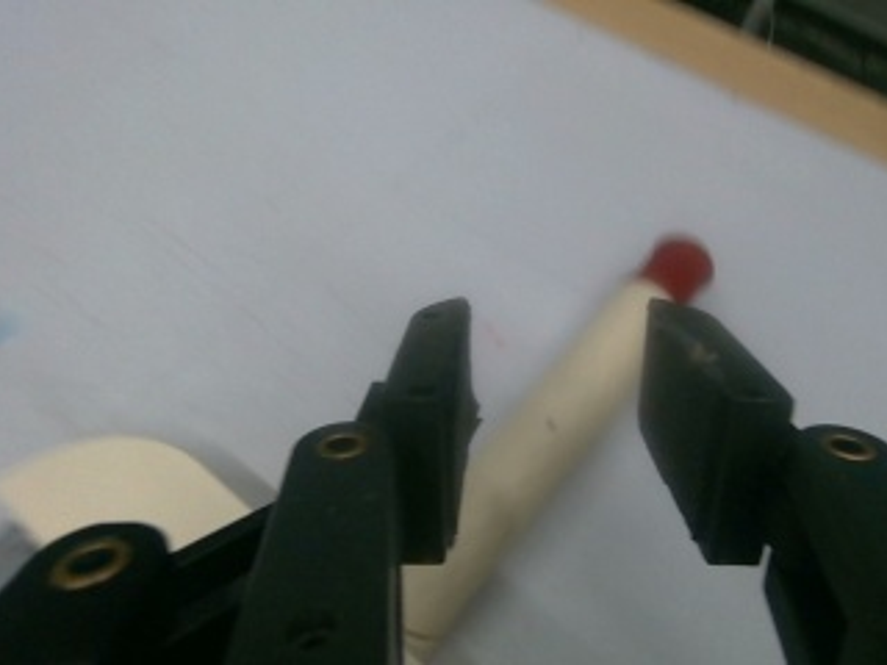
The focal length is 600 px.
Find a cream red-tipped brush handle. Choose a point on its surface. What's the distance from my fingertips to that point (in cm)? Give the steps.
Where the fingertips would meet: pixel (556, 378), depth ≈ 11.2 cm
Cream red-tipped brush handle: pixel (541, 441), depth ≈ 17.2 cm
Ahead = object depth − fingertip depth = 17.2 − 11.2 = 6.0 cm
Right of the fingertips ≈ 0.1 cm
Down from the fingertips ≈ 2.2 cm
Total distance = √(ahead² + right² + down²) = √(6.0² + 0.1² + 2.2²) = 6.4 cm
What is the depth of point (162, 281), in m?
0.19
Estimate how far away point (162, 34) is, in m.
0.26
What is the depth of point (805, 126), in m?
0.32
